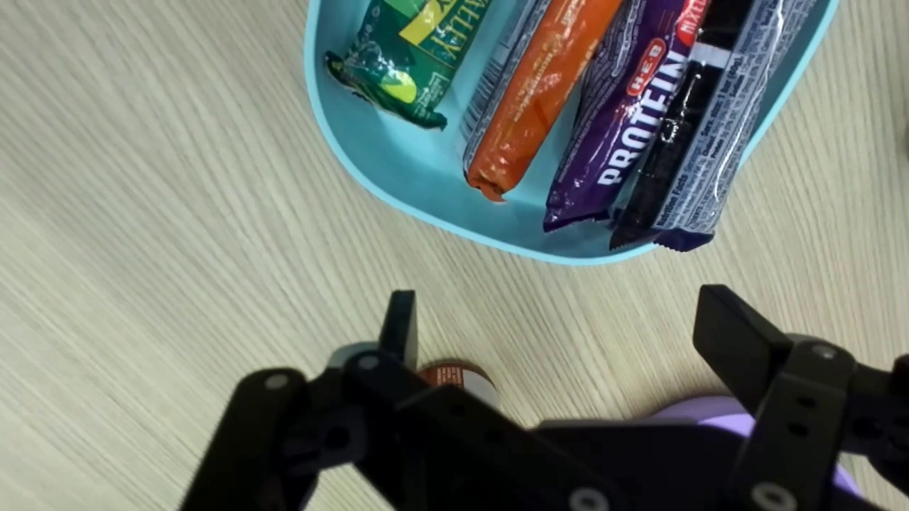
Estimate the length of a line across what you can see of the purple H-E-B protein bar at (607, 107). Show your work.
True span ≈ 3.3 cm
Opposite edges: (581, 96), (656, 128)
Span in pixels = √((656 - 581)² + (128 - 96)²) = 82 px
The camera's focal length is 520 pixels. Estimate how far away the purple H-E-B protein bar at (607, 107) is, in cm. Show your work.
Distance = focal length × true span / span in pixels = 520 × 3.3 / 82 = 20.9 cm
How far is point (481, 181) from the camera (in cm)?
20.2
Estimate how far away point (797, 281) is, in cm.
28.7
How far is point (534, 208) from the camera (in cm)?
25.4
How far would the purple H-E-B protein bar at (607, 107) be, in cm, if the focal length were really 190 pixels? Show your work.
Distance = focal length × true span / span in pixels = 190 × 3.3 / 82 = 7.6 cm
